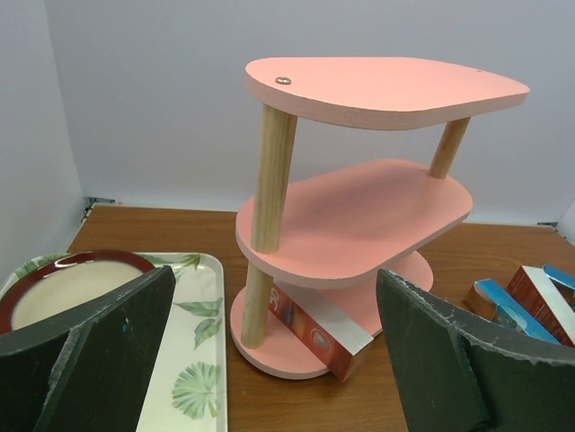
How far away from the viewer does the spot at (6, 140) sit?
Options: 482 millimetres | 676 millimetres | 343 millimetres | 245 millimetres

482 millimetres

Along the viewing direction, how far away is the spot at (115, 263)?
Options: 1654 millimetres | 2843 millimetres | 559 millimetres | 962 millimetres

559 millimetres

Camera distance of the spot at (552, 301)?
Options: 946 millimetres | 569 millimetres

569 millimetres

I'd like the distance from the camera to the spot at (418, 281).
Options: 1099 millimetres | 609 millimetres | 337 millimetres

609 millimetres

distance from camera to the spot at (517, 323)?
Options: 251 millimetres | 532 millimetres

532 millimetres

